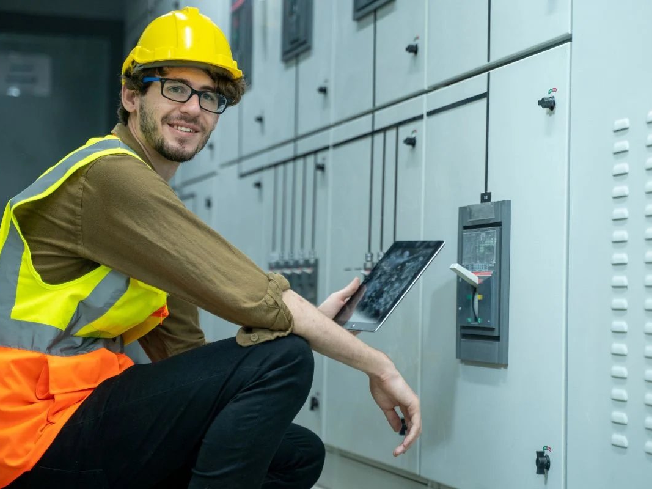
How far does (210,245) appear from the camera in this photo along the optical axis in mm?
1400

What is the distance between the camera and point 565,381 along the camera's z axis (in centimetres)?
170

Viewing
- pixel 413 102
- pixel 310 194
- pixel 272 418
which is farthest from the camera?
pixel 310 194

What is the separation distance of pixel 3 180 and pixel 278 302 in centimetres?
469

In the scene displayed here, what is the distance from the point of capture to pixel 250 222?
3582 mm

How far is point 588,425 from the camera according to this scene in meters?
1.63

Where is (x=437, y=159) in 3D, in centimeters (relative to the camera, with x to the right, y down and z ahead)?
(30, -23, 217)

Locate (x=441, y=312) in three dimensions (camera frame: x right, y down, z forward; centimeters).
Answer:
(30, 18, 212)

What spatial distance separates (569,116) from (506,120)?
21 cm

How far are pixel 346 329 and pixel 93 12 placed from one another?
193 inches

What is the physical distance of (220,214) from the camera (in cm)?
399

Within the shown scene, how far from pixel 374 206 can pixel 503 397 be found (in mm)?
835

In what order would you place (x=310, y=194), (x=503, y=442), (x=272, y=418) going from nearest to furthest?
(x=272, y=418) → (x=503, y=442) → (x=310, y=194)

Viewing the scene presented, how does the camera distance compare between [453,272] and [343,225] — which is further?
[343,225]

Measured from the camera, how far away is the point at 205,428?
1441 mm

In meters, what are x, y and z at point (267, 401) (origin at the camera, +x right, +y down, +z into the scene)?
(-0.10, 0.27, 1.41)

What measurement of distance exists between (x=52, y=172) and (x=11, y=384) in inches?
14.7

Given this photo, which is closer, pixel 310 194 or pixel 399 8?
pixel 399 8

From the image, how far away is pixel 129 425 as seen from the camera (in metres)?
1.42

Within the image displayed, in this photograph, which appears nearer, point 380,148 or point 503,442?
point 503,442

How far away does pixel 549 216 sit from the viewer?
1753mm

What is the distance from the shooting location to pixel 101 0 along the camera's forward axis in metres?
5.78

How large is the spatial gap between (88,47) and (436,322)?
4.45 meters
